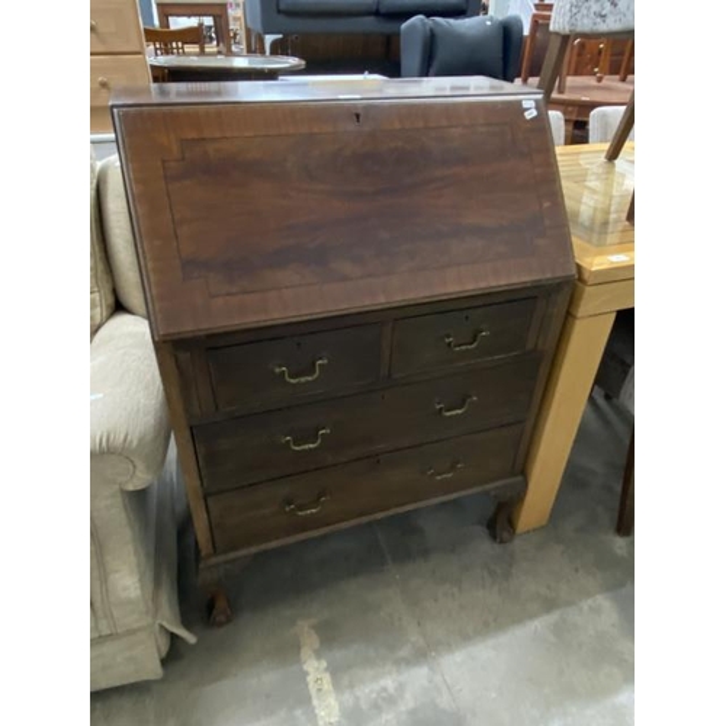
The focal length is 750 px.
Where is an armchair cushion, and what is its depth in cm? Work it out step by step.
Pixel: (98, 260)
Edges: (92, 148), (92, 339)
Span in pixels = 339 - 148 = 191 px
Physical span ≈ 37.9 cm
Depth = focal length × physical span / span in pixels = 750 × 37.9 / 191 = 148.8 cm
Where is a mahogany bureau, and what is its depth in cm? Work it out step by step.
Pixel: (347, 295)
Edges: (334, 526), (356, 82)
Span in pixels = √((356 - 334)² + (526 - 82)²) = 445 px
Physical span ≈ 76.2 cm
Depth = focal length × physical span / span in pixels = 750 × 76.2 / 445 = 128.4 cm
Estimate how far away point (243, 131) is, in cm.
119.6
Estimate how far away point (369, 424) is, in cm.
138.7
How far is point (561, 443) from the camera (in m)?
1.62
